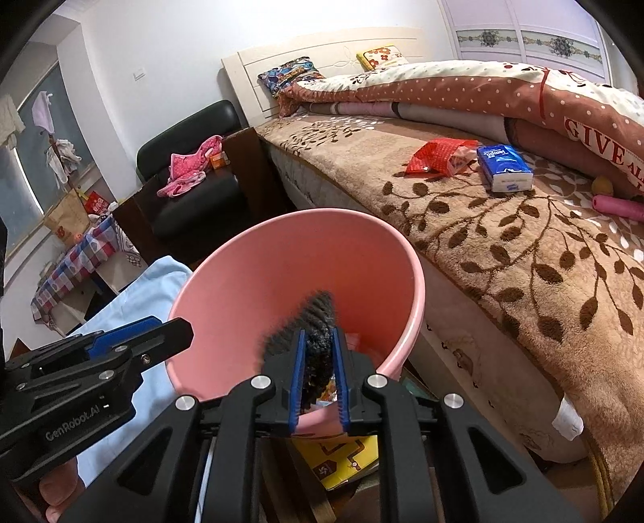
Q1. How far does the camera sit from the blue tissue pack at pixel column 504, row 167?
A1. 19.4 cm.

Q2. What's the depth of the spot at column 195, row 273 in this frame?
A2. 23.6 cm.

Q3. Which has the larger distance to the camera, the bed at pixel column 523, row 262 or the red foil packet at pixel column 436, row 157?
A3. The red foil packet.

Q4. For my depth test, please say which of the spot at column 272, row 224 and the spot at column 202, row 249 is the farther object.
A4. The spot at column 202, row 249.

